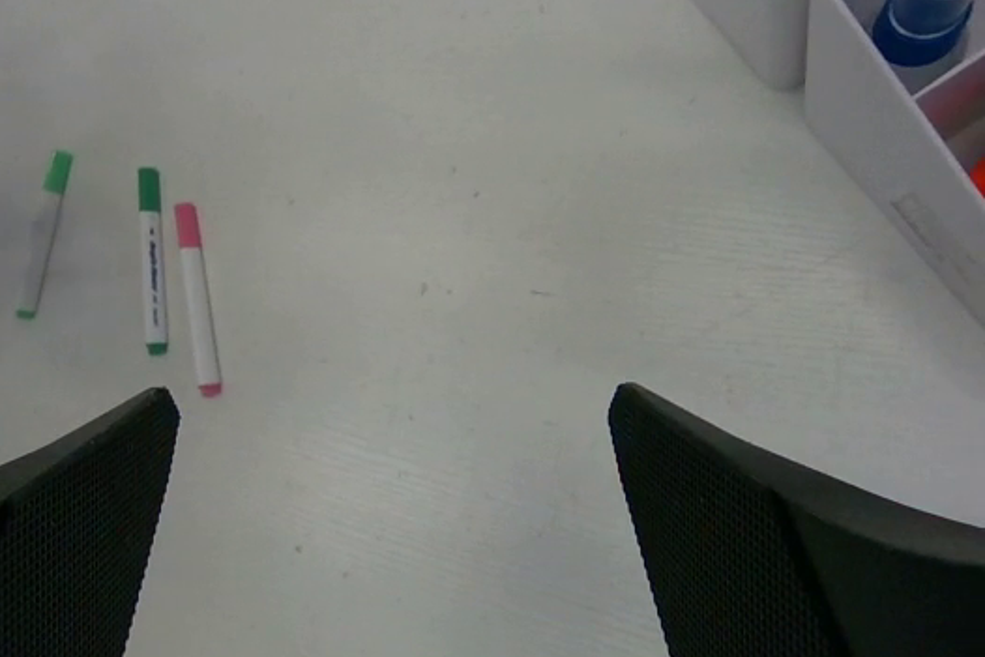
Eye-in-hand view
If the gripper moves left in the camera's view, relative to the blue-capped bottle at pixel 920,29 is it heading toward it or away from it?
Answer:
away from it
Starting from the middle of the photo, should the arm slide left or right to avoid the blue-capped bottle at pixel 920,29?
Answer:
left
